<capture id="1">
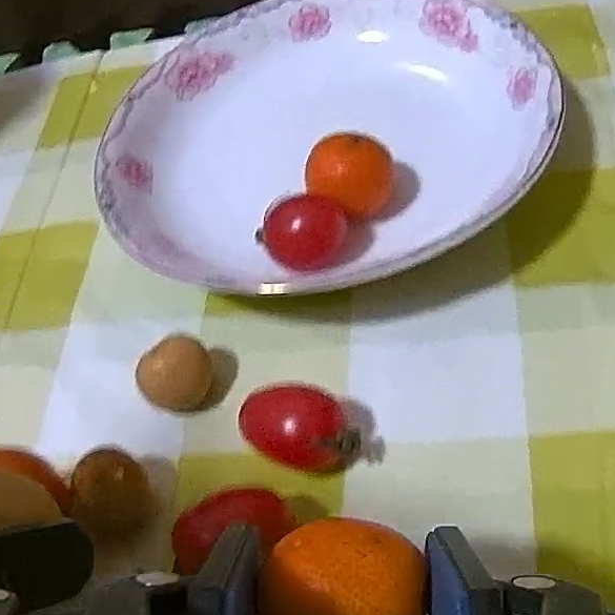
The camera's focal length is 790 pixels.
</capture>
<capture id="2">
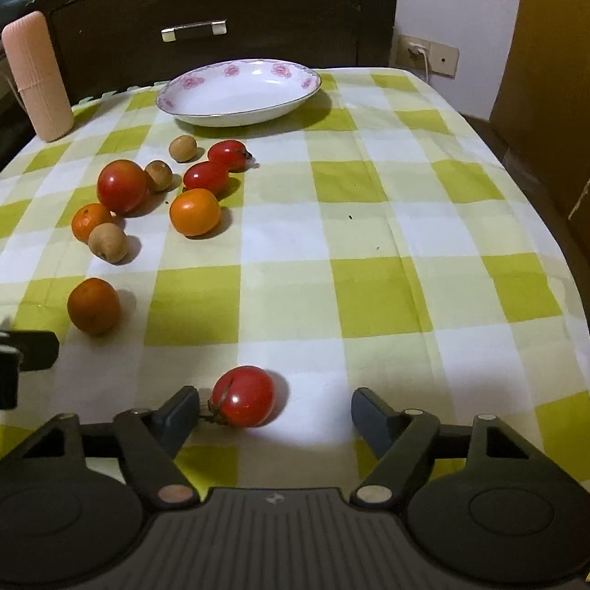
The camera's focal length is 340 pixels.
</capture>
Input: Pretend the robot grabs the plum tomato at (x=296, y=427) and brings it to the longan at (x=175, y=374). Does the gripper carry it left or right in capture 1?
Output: left
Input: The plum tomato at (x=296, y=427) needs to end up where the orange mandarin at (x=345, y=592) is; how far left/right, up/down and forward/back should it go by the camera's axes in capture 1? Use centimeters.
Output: right: 1.3 / down: 1.9 / back: 10.2
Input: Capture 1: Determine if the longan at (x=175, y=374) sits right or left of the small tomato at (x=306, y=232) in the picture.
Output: left
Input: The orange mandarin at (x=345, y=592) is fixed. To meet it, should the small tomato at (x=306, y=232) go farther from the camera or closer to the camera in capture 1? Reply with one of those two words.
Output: closer
